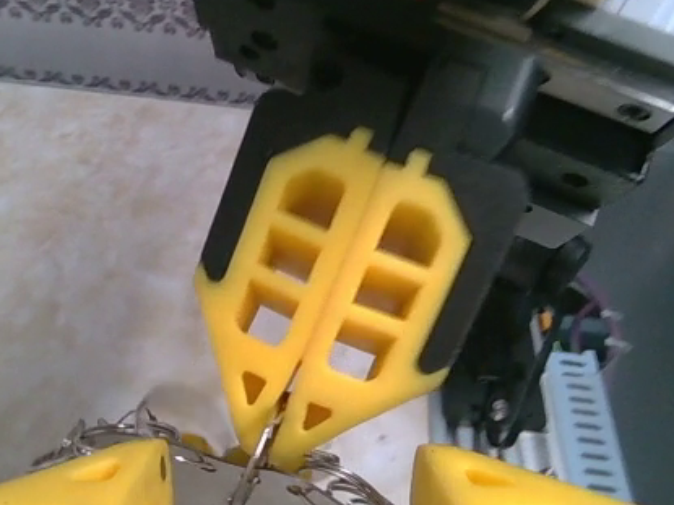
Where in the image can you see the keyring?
(247, 476)

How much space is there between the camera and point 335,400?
12.0 cm

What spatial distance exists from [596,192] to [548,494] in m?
0.088

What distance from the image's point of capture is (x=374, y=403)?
0.119m

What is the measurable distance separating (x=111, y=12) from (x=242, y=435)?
678mm

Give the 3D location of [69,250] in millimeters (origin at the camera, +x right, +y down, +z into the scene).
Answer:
(-223, -1, 516)

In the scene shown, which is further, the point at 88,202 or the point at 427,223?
the point at 88,202

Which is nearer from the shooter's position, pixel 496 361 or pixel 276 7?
pixel 276 7

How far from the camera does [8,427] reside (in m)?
0.407

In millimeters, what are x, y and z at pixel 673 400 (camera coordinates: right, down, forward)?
(243, 107, 481)

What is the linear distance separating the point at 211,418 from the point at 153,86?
0.464 m

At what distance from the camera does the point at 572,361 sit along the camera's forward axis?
0.496 m

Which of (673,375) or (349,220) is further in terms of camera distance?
(673,375)

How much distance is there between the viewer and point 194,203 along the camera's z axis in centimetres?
57.1

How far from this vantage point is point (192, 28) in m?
0.691

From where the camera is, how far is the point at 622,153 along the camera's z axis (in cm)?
13.9

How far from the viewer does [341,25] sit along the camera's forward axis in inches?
4.70

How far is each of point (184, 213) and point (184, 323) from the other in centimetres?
12.2
